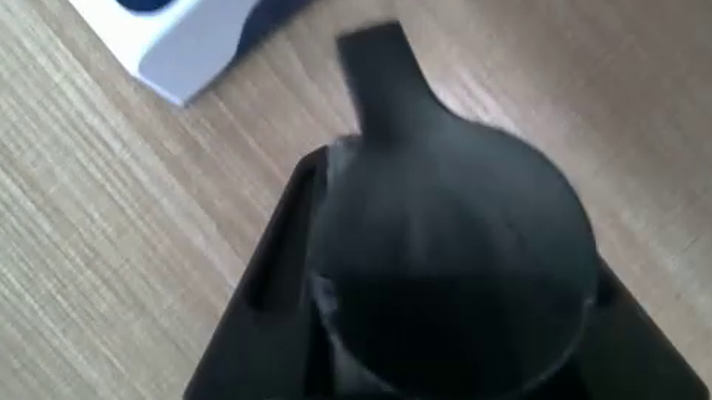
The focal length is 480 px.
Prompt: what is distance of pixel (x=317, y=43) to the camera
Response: 0.167 metres

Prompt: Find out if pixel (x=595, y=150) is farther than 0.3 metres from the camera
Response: no

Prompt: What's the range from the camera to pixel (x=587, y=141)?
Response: 0.167 metres

